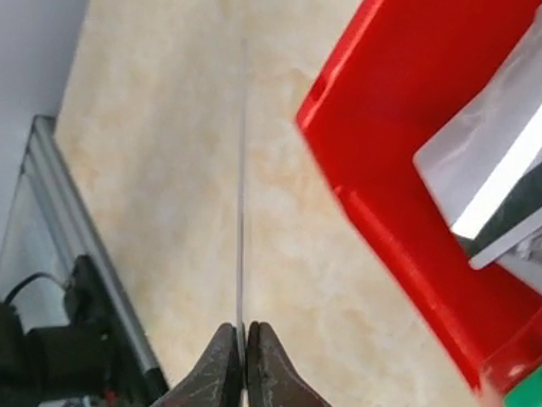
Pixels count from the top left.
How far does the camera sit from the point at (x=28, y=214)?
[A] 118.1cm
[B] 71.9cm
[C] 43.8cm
B
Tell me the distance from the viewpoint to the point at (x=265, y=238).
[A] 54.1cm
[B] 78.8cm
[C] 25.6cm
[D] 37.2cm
D
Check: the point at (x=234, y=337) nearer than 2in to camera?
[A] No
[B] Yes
A
